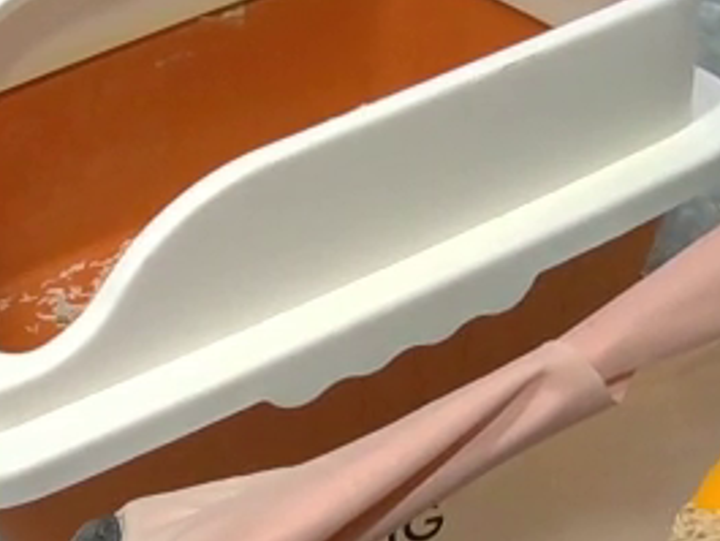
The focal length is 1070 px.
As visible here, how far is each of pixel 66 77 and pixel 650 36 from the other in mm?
294

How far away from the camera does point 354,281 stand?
1.327 ft

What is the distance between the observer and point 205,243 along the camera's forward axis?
365 mm

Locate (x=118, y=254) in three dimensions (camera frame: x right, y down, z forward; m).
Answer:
(-0.139, -0.010, 0.607)

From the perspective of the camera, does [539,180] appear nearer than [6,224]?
Yes

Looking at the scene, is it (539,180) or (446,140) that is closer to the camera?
(446,140)

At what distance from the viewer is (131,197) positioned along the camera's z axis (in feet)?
2.013

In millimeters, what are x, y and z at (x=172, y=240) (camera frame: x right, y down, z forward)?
(-63, -10, 358)

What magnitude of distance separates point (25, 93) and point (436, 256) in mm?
266

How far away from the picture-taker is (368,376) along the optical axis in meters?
0.422

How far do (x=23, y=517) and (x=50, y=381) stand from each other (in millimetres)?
64

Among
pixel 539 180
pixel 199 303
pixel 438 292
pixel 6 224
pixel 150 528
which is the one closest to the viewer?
pixel 150 528

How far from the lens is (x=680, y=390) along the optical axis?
15.1 cm

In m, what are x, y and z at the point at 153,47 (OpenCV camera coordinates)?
(-0.113, -0.120, 0.590)

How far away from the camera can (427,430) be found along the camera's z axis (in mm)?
125

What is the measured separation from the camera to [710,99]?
1.583 ft

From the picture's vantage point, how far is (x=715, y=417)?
6.20 inches

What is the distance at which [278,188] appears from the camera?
0.372 meters

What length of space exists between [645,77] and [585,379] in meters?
0.336

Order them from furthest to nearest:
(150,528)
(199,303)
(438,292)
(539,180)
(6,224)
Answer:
1. (6,224)
2. (539,180)
3. (438,292)
4. (199,303)
5. (150,528)

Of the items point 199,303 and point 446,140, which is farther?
point 446,140

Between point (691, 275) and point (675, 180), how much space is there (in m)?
0.326

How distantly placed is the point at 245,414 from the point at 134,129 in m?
0.259
